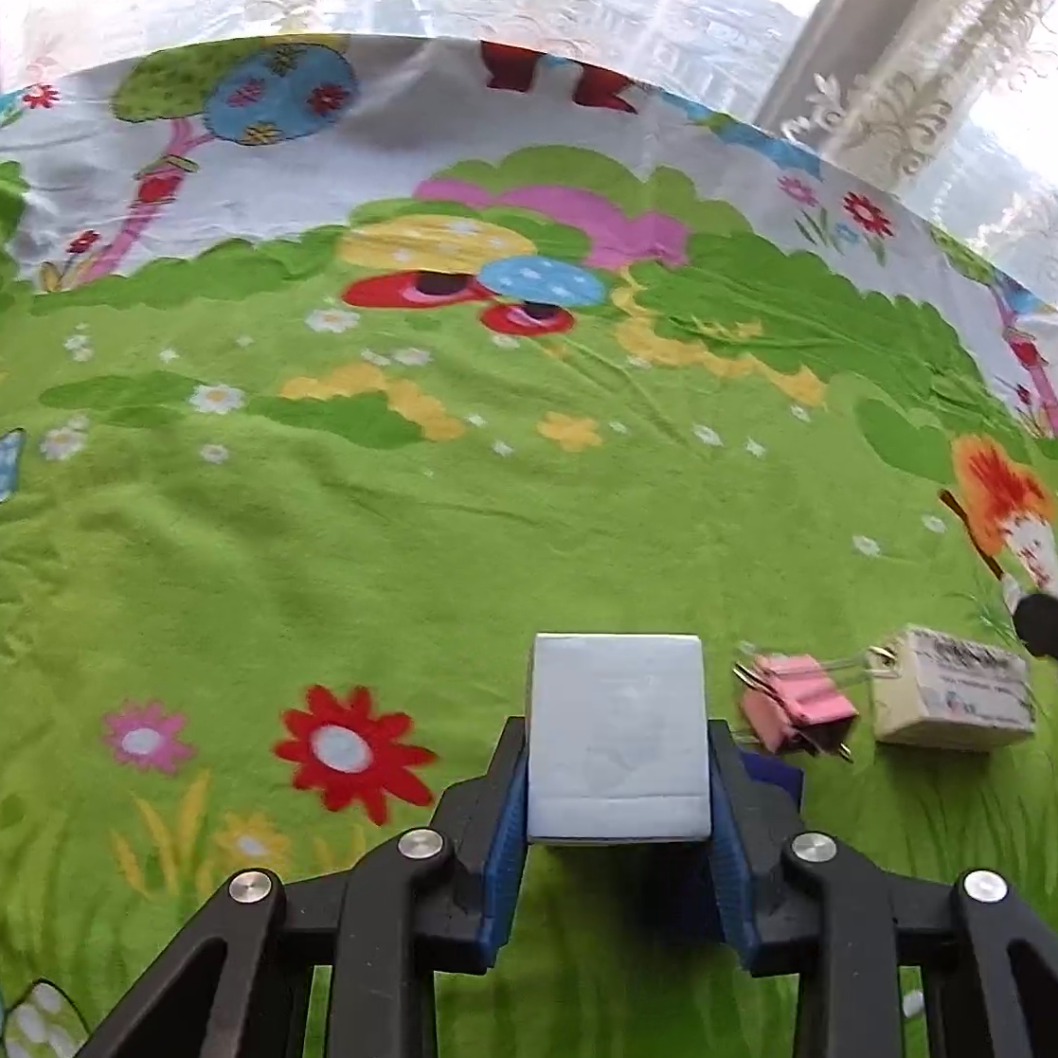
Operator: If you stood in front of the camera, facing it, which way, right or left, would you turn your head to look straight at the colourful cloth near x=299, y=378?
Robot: right
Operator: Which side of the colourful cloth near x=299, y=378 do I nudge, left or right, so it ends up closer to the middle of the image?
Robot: left
